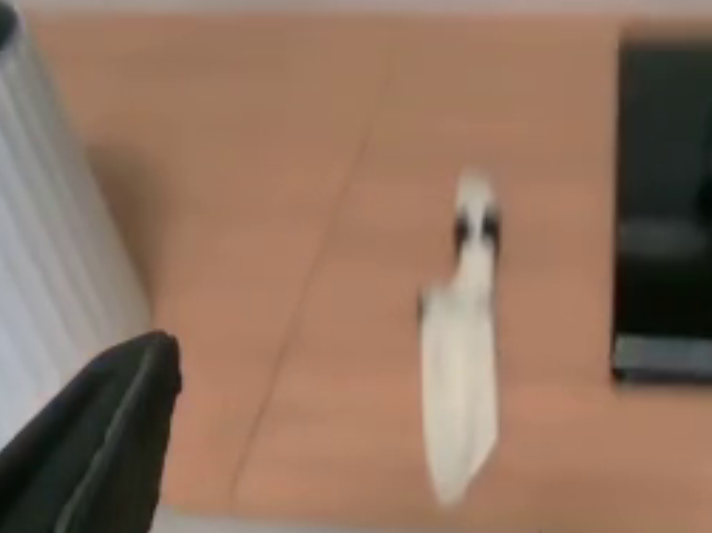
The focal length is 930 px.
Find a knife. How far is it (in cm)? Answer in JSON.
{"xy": [452, 304], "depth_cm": 54.7}
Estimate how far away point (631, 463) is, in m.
0.478
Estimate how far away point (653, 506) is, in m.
0.462
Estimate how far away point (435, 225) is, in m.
0.620
